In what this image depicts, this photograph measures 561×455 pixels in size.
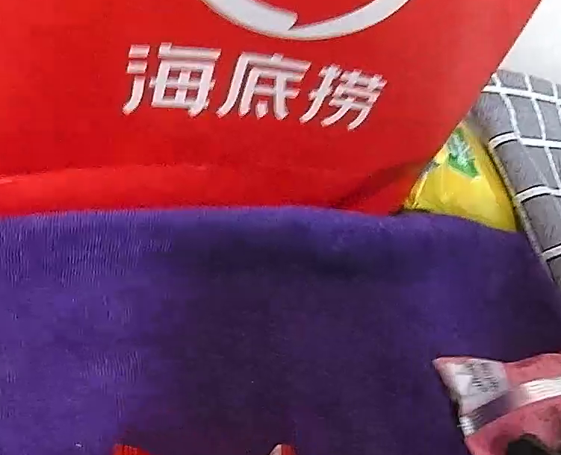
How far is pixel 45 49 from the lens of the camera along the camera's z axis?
4.69 inches

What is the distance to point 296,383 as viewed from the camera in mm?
182

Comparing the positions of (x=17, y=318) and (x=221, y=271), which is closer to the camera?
(x=17, y=318)

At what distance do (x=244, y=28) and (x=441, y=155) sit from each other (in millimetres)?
164

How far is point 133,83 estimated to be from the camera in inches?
5.58

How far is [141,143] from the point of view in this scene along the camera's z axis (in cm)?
16.2

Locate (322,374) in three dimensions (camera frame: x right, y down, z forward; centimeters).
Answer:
(1.9, 6.2, 18.9)

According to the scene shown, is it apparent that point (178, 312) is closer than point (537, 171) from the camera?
Yes

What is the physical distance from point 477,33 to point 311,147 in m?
0.088

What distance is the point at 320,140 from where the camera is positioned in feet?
0.621

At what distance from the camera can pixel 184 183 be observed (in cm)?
18.2

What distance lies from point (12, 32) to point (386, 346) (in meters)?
0.198

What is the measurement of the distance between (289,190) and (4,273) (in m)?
0.124

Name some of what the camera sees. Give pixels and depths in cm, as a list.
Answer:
- red paper bag (234, 21): 13.6 cm

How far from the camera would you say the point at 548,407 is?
0.520ft

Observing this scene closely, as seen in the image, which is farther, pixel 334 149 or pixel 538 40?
pixel 538 40

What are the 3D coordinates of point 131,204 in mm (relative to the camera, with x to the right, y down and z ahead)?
(-59, -11, 178)

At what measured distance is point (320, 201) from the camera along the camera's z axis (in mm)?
218
